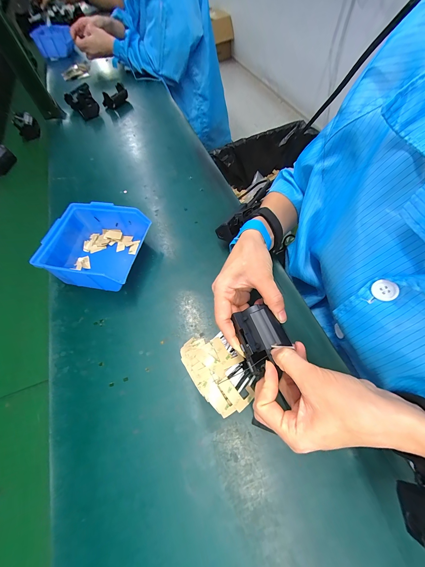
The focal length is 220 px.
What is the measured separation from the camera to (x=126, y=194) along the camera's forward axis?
46.9 centimetres

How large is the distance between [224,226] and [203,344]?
172 mm

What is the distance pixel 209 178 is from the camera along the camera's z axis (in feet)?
1.556

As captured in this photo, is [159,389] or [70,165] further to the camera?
[70,165]

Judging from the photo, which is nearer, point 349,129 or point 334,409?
point 334,409

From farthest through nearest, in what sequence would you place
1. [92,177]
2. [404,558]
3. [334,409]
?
[92,177] → [404,558] → [334,409]

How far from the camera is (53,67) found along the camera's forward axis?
895mm

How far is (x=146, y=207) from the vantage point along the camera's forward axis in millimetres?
442

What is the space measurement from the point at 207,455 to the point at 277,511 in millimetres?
81

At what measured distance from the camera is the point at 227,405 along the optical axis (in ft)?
0.855

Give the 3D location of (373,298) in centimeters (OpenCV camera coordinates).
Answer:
(14.9, 1.4, 20.9)

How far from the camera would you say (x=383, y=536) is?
0.207m

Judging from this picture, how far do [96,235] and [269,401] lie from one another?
0.383 metres

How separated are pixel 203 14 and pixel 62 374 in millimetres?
1017

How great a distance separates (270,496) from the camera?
225mm

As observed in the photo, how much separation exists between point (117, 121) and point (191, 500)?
82.5 cm

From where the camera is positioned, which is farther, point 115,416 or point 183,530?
point 115,416

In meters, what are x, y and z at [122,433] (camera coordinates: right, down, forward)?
(-0.103, 0.172, 0.259)

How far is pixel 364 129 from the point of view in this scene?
0.718ft

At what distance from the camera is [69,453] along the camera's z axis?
0.824 ft

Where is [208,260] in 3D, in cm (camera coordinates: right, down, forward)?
(-0.6, -3.8, 37.7)

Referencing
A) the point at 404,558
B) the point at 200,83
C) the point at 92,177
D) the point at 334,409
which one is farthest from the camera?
the point at 200,83

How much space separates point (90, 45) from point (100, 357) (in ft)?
3.532
